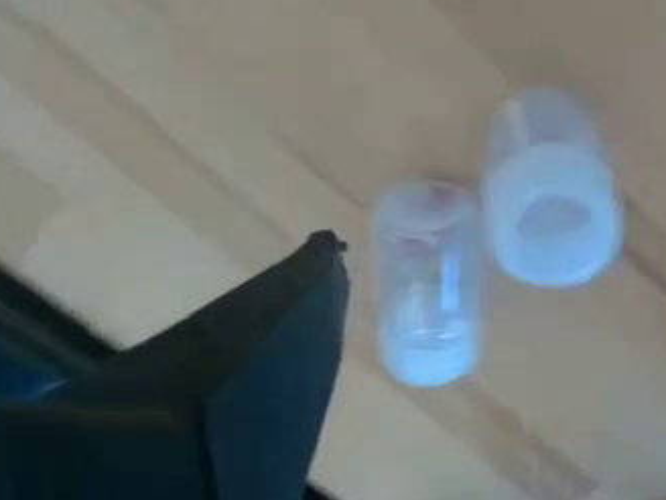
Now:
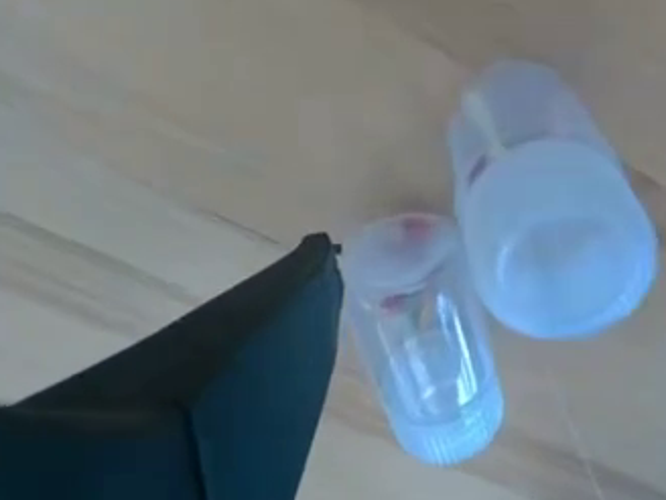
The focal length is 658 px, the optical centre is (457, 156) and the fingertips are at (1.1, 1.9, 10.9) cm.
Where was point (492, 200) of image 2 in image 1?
[511, 178]
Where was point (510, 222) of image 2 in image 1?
[521, 196]
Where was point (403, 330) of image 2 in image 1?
[411, 272]
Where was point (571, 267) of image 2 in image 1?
[558, 230]
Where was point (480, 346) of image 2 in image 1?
[472, 292]
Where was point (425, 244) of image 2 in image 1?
[446, 206]
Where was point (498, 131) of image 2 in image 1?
[527, 133]
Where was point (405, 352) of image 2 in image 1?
[408, 293]
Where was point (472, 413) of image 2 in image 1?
[452, 347]
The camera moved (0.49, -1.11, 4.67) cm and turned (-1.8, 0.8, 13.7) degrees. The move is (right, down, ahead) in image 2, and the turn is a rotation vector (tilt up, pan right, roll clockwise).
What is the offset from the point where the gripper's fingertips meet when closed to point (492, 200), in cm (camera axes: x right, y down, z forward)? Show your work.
Same point in image 1: (511, 178)
Lens distortion: small
With the camera's turn undone = (511, 178) rotated by (1.8, -0.8, -13.7) degrees = (503, 145)
Disparity in y = 145 - 200 = -55 px
Pixels from centre = 145 - 156 = -11 px
Depth = (focal length · move down - pixels from centre · move ahead) / disparity = (658 · (-1.11) - (-11) · 4.67) / (-55) = (-730.38 - (-51.37)) / (-55) = -679.01 / (-55) = 12.3 cm
Right of the camera = (x - centre x) · depth / focal length = (492 - 457) · 12.3 / 658 = 0.7 cm
Down from the camera = (y - centre y) · depth / focal length = (200 - 156) · 12.3 / 658 = 0.8 cm
Offset = (right, down, depth) - fingertips = (0.7, 0.8, 12.3) - (1.1, 1.9, 10.9) = (-0.4, -1.1, 1.4) cm
Would the fingertips close on that exact spot? no
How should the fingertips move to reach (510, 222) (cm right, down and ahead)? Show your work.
Same point in image 1: (521, 196)
Lens distortion: small
With the camera's turn undone = (521, 196) rotated by (1.8, -0.8, -13.7) degrees = (517, 160)
Disparity in y = 160 - 222 = -62 px
Pixels from centre = 160 - 156 = 4 px
Depth = (focal length · move down - pixels from centre · move ahead) / disparity = (658 · (-1.11) - 4 · 4.67) / (-62) = (-730.38 - 18.68) / (-62) = -749.06 / (-62) = 12.1 cm
Right of the camera = (x - centre x) · depth / focal length = (510 - 457) · 12.1 / 658 = 1.0 cm
Down from the camera = (y - centre y) · depth / focal length = (222 - 156) · 12.1 / 658 = 1.2 cm
Offset = (right, down, depth) - fingertips = (1.0, 1.2, 12.1) - (1.1, 1.9, 10.9) = (-0.1, -0.7, 1.2) cm
Would the fingertips close on that exact spot? maybe
